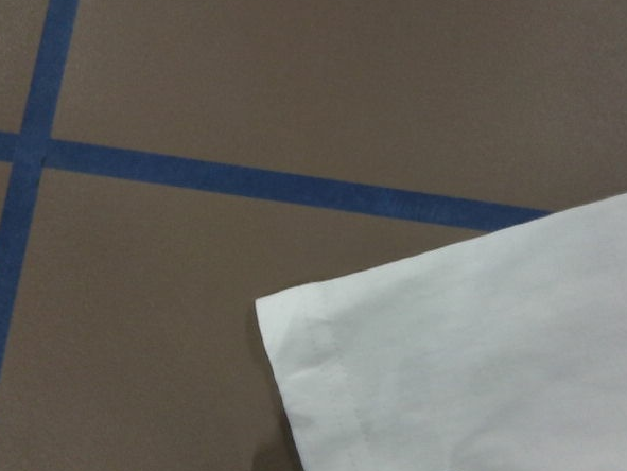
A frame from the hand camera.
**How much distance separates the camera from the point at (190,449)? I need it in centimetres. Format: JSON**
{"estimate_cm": 15.4}

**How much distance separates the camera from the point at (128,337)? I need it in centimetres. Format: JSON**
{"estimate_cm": 15.7}

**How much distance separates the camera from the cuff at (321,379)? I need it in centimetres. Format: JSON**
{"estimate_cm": 15.6}

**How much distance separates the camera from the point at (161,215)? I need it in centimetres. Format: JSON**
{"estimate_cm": 16.2}

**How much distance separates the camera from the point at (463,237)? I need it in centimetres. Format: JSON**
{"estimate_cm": 16.4}

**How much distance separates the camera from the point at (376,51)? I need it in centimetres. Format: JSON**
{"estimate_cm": 17.0}

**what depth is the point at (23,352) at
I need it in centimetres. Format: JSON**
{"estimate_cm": 15.6}

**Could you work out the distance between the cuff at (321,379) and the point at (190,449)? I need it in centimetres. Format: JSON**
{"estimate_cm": 4.6}

